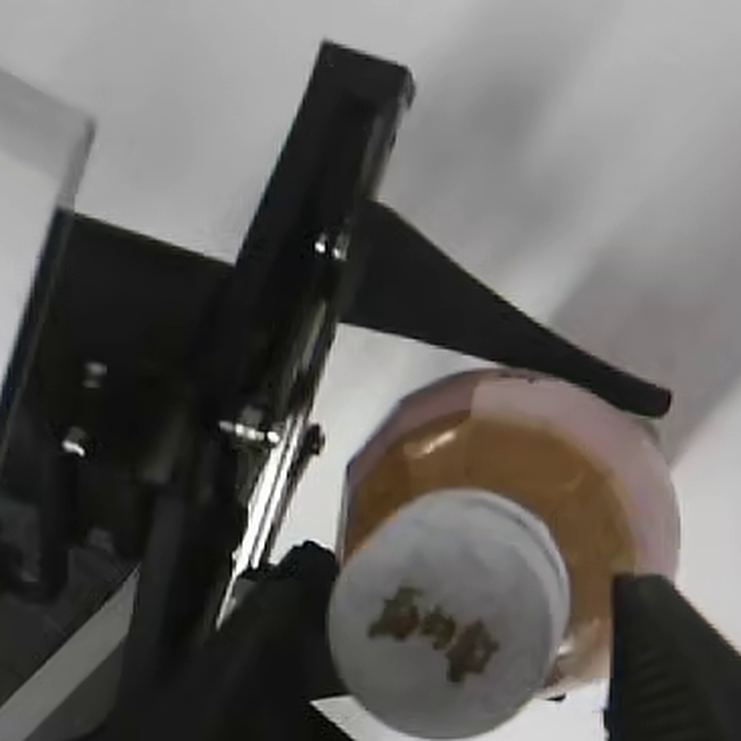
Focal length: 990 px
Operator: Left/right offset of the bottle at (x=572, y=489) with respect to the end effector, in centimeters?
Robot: Right: 1.9 cm.
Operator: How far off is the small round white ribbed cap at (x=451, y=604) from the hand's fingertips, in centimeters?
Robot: 0.7 cm.
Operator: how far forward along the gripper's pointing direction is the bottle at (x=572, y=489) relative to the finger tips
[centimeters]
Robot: 3.6 cm.
